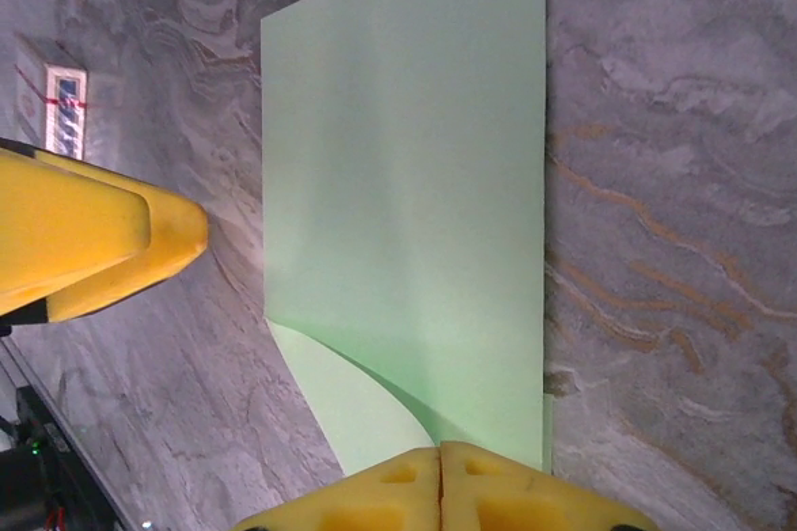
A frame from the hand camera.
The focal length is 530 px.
Q1. Which horizontal and vertical shift centers the end effector on the paper at (409, 188)?
A1. 0.8 centimetres left and 3.3 centimetres up, then it's aligned.

Q2. Let me know the depth of the paper at (409, 188).
A2. Somewhere near 13.5 centimetres.

